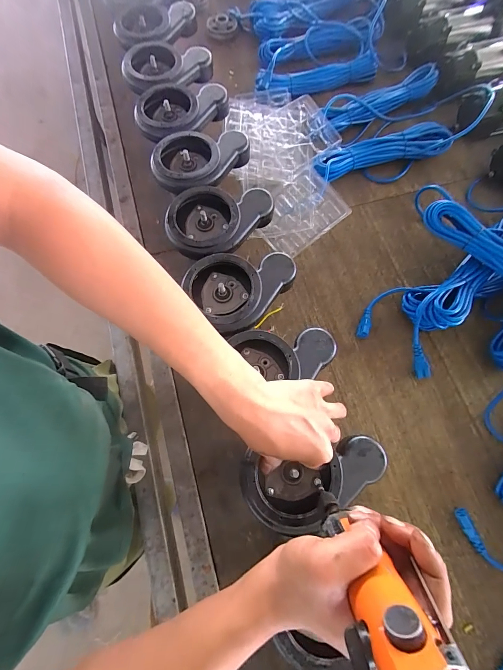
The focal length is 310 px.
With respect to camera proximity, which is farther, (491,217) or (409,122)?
(409,122)

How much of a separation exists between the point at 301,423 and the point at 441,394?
0.417m

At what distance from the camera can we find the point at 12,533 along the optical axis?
25.5 cm

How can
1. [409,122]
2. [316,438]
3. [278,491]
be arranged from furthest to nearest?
[409,122] → [278,491] → [316,438]

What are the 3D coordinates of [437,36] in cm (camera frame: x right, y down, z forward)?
(53.2, -85.4, 87.6)

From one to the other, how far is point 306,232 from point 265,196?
0.190 m

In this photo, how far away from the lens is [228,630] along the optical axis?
0.222m

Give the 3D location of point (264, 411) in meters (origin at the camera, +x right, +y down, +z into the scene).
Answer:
(0.012, 0.069, 0.280)

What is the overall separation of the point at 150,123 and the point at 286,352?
47.7 centimetres

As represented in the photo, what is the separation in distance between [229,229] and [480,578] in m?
0.669

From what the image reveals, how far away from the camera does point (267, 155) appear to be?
2.282 ft

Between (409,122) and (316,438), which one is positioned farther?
(409,122)

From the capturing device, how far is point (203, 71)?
63.0 centimetres

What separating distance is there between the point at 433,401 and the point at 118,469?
54.6 centimetres

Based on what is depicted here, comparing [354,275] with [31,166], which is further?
[354,275]

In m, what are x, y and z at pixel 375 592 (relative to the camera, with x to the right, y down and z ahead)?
(0.075, 0.155, 0.185)

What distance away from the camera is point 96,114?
812 millimetres

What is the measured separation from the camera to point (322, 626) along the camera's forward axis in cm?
19.8

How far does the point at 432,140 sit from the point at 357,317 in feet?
1.631

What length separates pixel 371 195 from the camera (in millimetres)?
735

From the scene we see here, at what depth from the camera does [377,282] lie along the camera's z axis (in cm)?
65.8

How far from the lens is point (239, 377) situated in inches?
10.92

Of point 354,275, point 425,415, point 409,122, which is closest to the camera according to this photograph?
point 425,415
